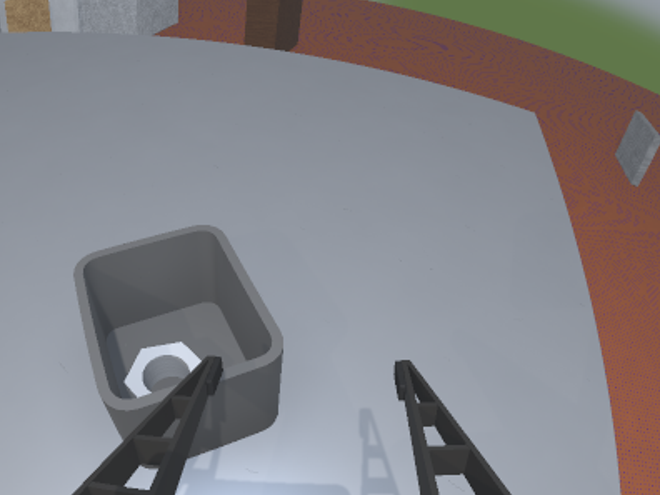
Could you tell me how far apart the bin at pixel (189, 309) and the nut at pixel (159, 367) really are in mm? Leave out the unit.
54
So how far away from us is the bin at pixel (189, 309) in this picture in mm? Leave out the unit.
284
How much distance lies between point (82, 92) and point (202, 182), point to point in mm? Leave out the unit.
275
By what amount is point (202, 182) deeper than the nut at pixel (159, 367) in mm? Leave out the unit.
157
